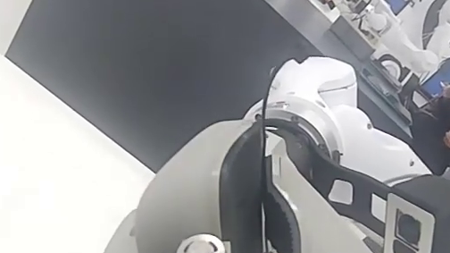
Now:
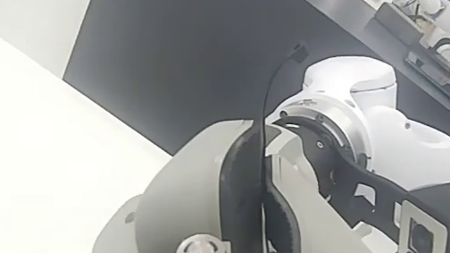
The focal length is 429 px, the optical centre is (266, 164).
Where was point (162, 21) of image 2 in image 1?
[121, 10]
